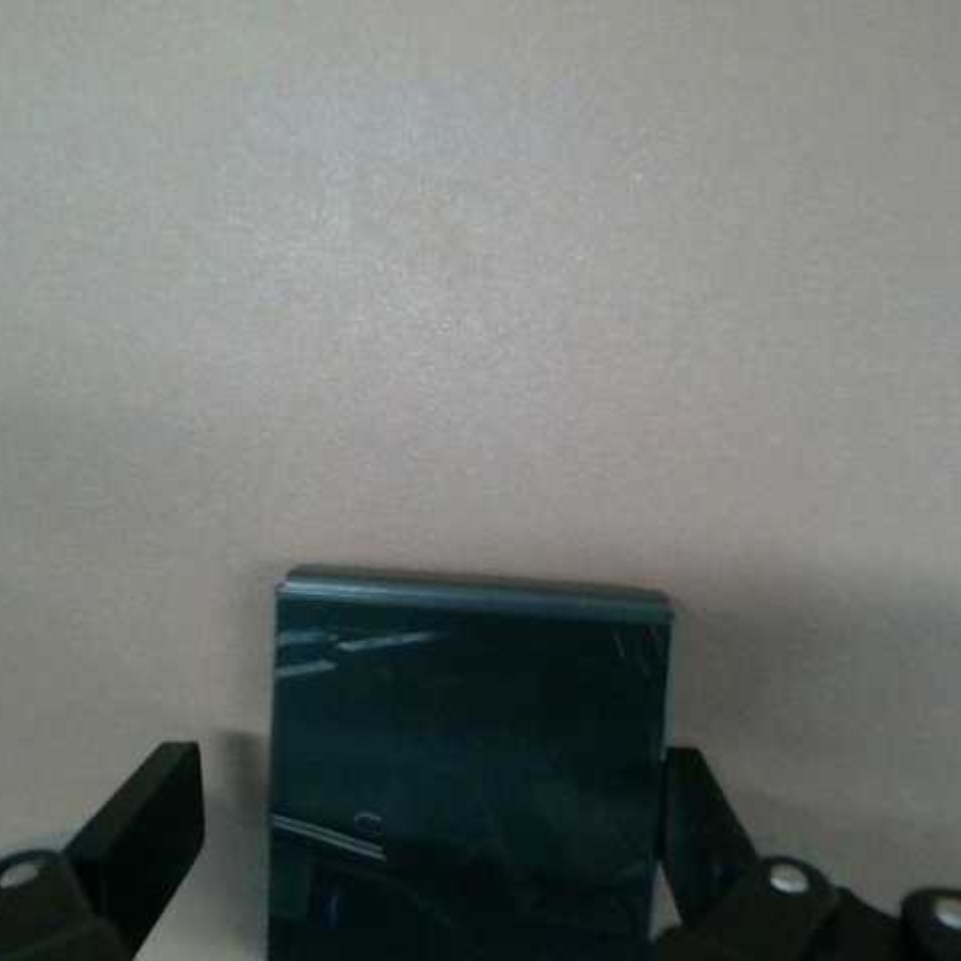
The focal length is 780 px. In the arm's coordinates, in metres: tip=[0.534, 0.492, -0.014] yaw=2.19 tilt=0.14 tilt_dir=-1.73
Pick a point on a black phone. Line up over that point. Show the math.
Black phone: at (467, 771)
Spot straight below the gripper: (436, 765)
Error right in the picture ~ 0.010 m
Error up in the picture ~ 0.007 m
Picture right, in the arm's axes = (cos(yaw), sin(yaw)) = (cos(2.19), sin(2.19)) = (-0.580, 0.814)
Picture up, in the arm's axes = (-sin(yaw), cos(yaw)) = (-0.814, -0.580)
Move = error right * picture right + error up * picture up = 0.010 * (-0.580, 0.814) + 0.007 * (-0.814, -0.580) = (-0.011, 0.004) m
Target = tip + move = (0.534, 0.492) + (-0.011, 0.004) = (0.523, 0.496) m
Distance to move = sqrt((-0.011)**2 + 0.004**2) = 0.012 m
Lined up before the move (within 0.02 m)? 0.012 < 0.02, so yes
